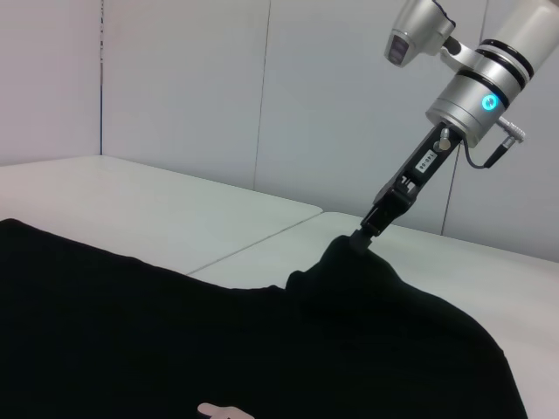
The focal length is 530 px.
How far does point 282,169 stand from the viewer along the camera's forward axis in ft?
3.295

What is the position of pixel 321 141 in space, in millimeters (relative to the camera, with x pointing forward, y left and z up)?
(959, -87, 128)

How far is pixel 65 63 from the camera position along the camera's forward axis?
103.0 centimetres

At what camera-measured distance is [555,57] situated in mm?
779

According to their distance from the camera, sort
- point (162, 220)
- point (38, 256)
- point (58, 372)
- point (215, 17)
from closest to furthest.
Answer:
point (58, 372), point (38, 256), point (162, 220), point (215, 17)

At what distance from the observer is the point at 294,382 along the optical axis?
1.390 feet

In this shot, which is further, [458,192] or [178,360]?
[458,192]

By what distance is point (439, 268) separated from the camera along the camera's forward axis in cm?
72.8

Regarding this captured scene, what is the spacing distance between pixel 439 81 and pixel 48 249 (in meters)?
0.628

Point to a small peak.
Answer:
[345, 261]

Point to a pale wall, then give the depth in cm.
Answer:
(218,86), 101.6 cm

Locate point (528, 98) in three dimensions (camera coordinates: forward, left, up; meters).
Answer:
(0.807, -0.383, 0.172)

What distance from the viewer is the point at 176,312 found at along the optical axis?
52.1cm

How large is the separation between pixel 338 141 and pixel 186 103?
0.318 m

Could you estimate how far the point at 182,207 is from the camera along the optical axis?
872mm

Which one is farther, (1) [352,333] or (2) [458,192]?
(2) [458,192]

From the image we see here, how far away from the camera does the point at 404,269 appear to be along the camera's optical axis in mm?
711

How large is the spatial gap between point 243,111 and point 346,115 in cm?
20.2

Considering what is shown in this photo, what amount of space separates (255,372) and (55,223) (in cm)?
42.5
